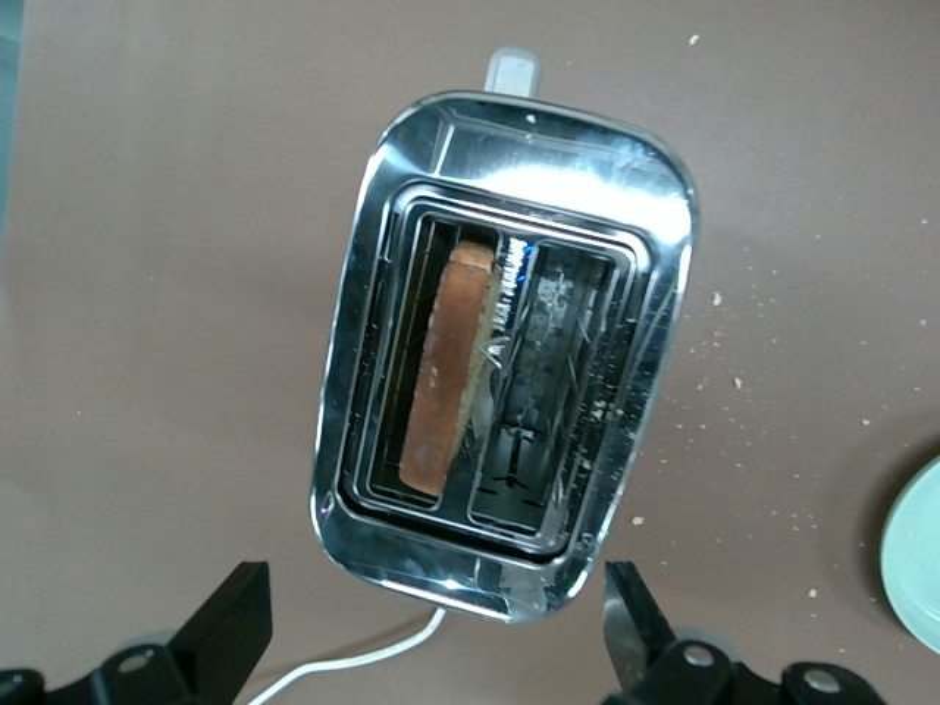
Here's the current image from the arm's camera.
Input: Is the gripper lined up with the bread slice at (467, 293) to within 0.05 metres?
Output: No.
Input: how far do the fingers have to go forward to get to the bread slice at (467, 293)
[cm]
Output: 6.5
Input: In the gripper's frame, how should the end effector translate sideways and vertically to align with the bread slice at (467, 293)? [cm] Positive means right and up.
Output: 0.8, 8.2
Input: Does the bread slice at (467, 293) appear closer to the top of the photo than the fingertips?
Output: Yes.
